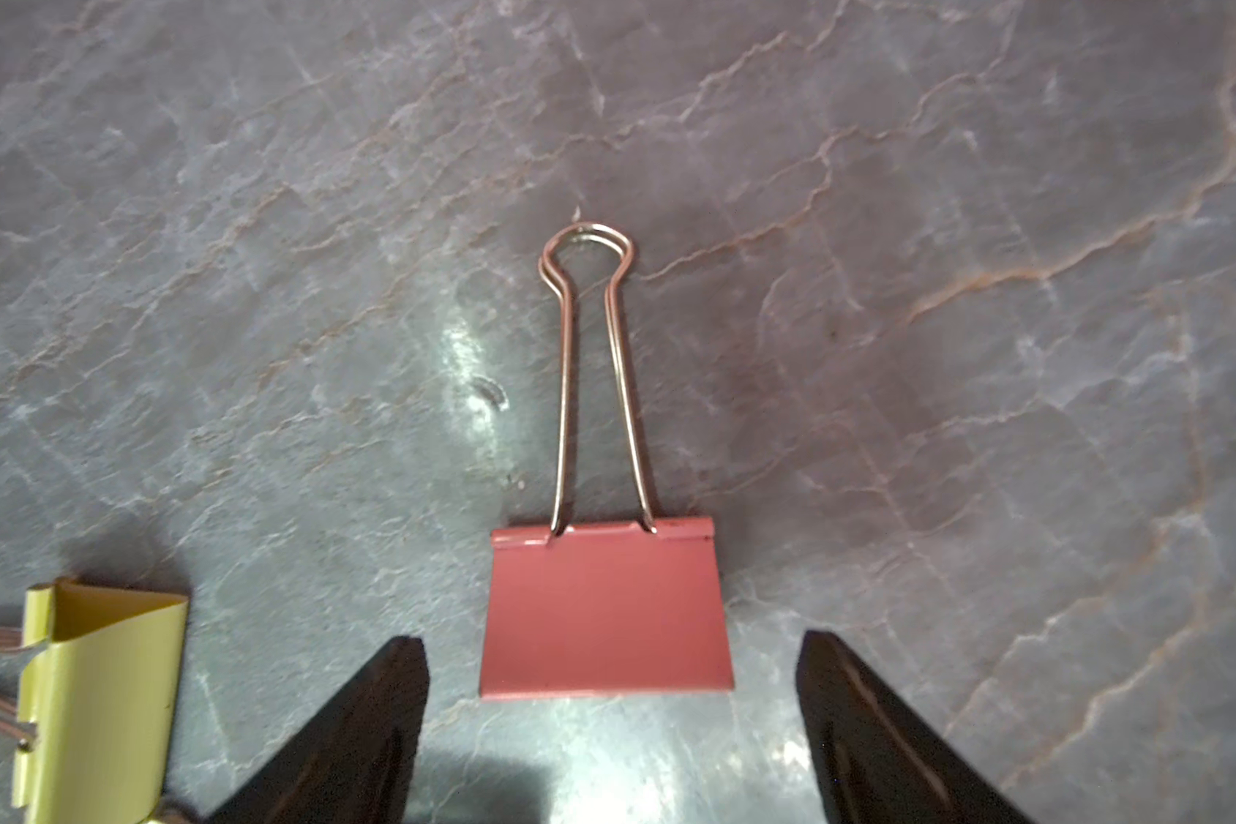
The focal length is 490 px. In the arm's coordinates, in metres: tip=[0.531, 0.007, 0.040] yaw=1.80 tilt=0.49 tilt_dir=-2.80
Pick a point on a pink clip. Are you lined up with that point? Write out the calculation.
Pink clip: pixel (603, 608)
Going straight down, the gripper lands at: (608, 663)
Error right in the picture ~ -0.001 m
Error up in the picture ~ 0.007 m
Picture right, in the arm's axes = (cos(yaw), sin(yaw)) = (cos(1.80), sin(1.80)) = (-0.227, 0.974)
Picture up, in the arm's axes = (-sin(yaw), cos(yaw)) = (-0.974, -0.227)
Move = error right * picture right + error up * picture up = -0.001 * (-0.227, 0.974) + 0.007 * (-0.974, -0.227) = (-0.007, -0.003) m
New position = tip + move = (0.531, 0.007) + (-0.007, -0.003) = (0.524, 0.004) m
Distance to move = sqrt((-0.007)**2 + (-0.003)**2) = 0.008 m
Lined up (within 0.02 m)? 0.008 < 0.02, so yes
